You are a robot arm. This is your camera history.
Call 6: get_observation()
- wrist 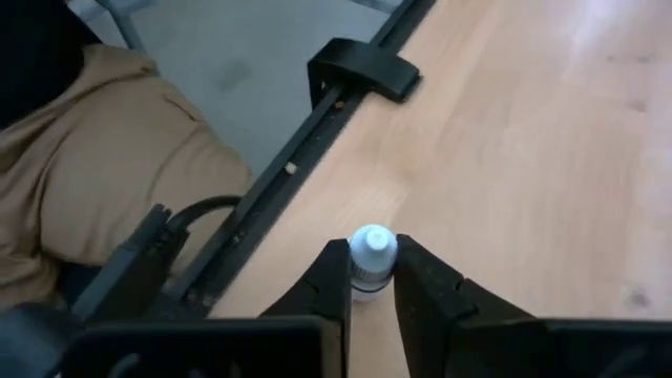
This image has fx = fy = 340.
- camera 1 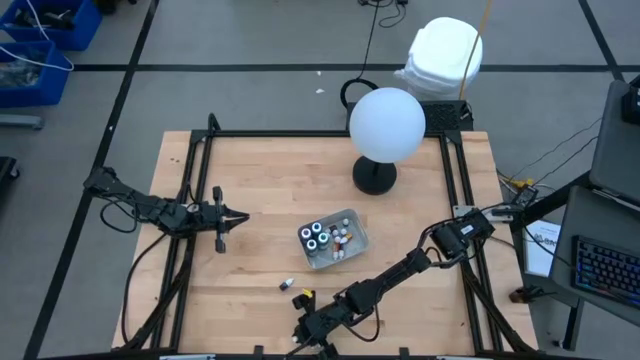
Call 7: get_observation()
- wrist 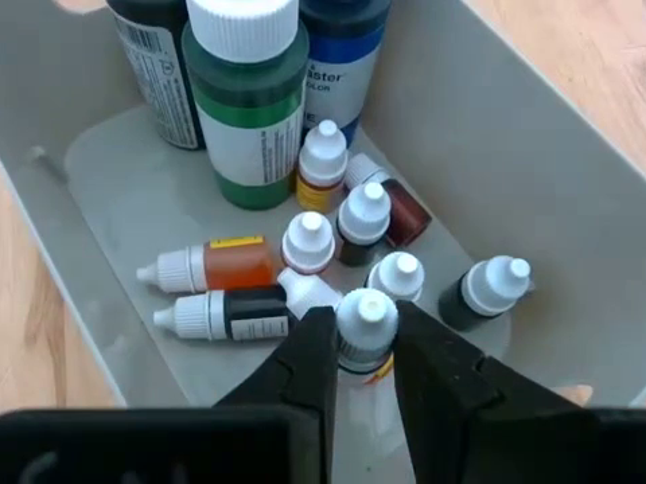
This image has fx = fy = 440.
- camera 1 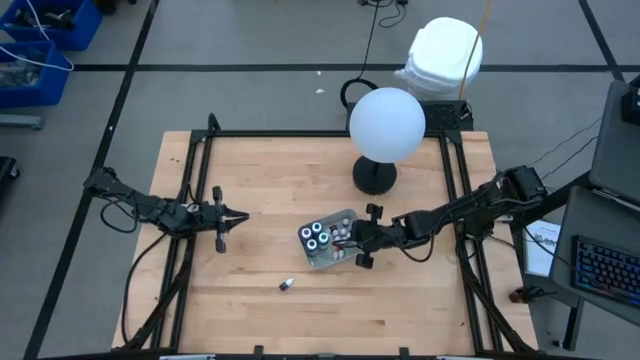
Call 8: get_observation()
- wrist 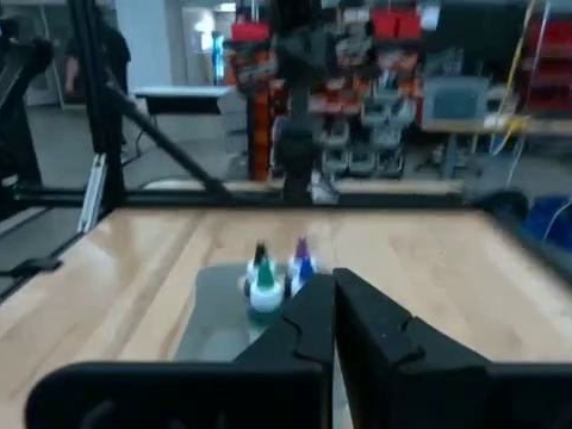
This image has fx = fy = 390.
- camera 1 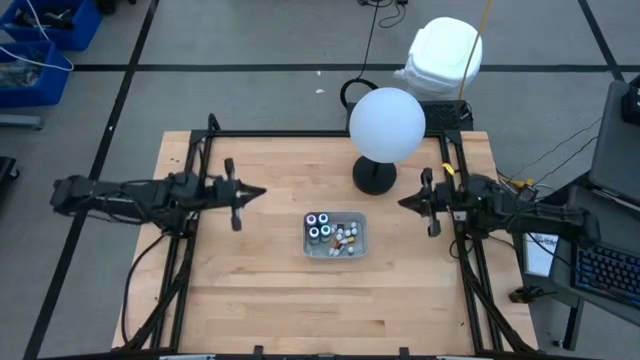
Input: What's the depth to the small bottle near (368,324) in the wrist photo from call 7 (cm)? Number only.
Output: 8.9
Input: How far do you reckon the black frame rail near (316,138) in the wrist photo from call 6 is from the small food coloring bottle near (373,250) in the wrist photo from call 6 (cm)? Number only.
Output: 9.5
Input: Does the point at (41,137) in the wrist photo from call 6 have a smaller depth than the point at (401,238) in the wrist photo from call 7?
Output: no
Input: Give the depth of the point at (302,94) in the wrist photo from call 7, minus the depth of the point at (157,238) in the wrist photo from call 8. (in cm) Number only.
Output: -51.6
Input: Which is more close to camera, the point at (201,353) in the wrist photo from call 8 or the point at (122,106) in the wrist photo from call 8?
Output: point at (201,353) in the wrist photo from call 8
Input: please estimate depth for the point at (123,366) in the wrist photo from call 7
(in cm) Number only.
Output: 11.4
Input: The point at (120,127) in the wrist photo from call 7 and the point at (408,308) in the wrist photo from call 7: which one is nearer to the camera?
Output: point at (408,308) in the wrist photo from call 7
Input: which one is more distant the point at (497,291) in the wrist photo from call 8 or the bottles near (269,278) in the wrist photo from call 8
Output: point at (497,291) in the wrist photo from call 8
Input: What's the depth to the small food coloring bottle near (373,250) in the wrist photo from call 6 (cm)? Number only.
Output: 9.2
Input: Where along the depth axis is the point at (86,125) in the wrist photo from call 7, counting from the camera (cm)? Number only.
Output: 18.5
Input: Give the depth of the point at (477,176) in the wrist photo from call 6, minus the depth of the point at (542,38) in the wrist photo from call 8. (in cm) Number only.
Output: -312.9
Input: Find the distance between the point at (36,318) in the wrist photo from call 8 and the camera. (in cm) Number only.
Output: 45.0
